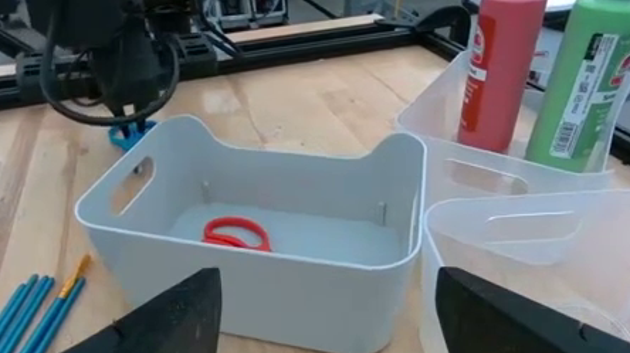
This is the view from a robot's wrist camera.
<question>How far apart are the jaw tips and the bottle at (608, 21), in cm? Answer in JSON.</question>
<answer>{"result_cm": 33.9}</answer>
